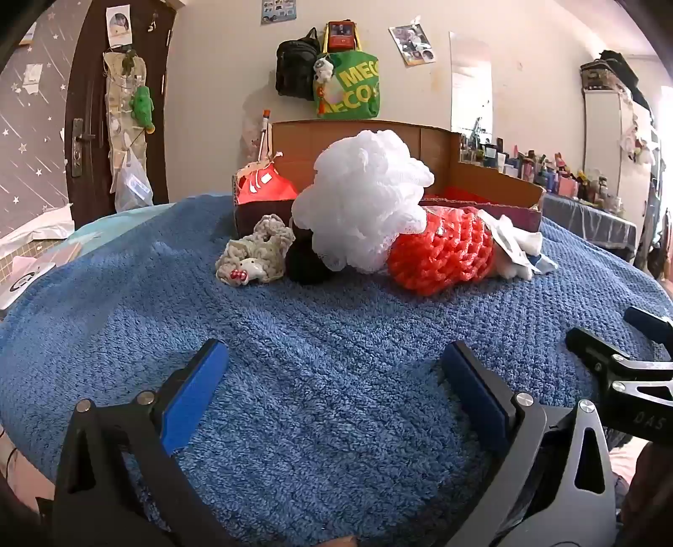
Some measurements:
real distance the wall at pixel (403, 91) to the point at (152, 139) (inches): 57.9
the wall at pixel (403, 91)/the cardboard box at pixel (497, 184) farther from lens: wall
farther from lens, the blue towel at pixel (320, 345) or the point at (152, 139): point at (152, 139)
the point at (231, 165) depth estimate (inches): 52.7
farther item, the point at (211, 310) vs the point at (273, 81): point at (273, 81)
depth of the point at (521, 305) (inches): 5.6
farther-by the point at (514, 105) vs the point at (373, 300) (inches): 38.5
